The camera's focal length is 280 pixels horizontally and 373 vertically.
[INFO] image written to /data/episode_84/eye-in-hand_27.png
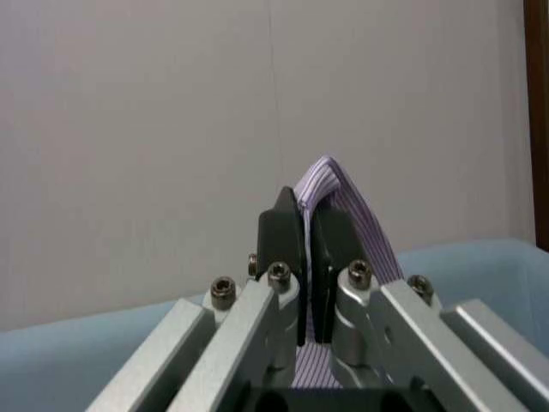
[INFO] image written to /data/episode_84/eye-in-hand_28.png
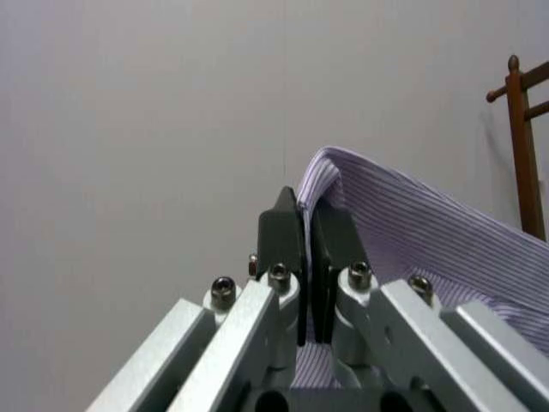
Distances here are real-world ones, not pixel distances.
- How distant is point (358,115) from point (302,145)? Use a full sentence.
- Measured point to point, point (302,145) and point (358,115) are 199 mm apart.
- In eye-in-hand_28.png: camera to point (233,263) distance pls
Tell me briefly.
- Along the camera's viewing axis, point (233,263) is 754 mm out.
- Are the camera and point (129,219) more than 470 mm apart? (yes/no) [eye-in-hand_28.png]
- Yes.
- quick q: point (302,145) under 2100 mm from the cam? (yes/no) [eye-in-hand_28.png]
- Yes.
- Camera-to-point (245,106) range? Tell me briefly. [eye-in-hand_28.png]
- Point (245,106) is at a depth of 827 mm.
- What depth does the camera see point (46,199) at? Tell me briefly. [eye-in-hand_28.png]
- Looking through the camera, point (46,199) is about 689 mm away.
